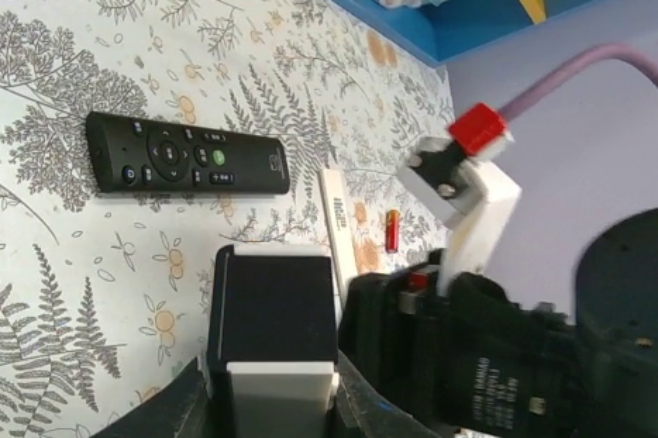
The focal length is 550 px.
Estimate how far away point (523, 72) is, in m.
0.76
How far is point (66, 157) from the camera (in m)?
0.26
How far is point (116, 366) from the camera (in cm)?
26.0
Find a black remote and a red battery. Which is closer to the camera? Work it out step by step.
Black remote: at (140, 154), depth ≈ 27.4 cm
Red battery: at (393, 217), depth ≈ 53.2 cm
Depths: 27.4 < 53.2
Answer: black remote
